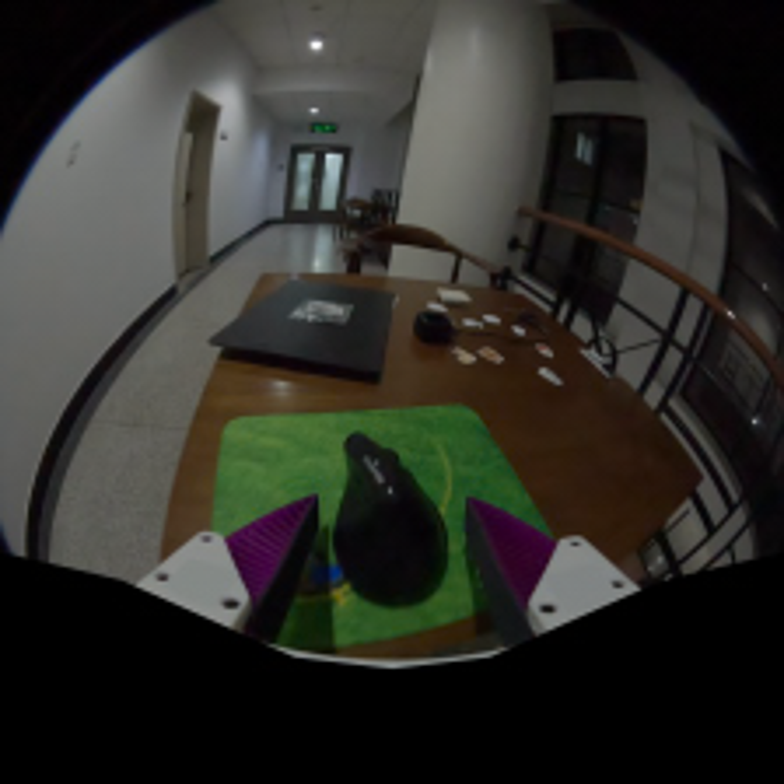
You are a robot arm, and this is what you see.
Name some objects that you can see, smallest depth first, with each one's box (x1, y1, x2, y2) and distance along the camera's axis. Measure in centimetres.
- black computer mouse: [332, 434, 448, 606]; 14.7 cm
- green mouse pad: [214, 406, 550, 651]; 23.1 cm
- black laptop: [210, 280, 396, 382]; 41.1 cm
- small white card piece: [452, 346, 476, 364]; 43.2 cm
- small black round object: [413, 312, 455, 343]; 43.3 cm
- small white card piece: [438, 287, 472, 304]; 59.9 cm
- wooden chair: [343, 224, 504, 287]; 125.4 cm

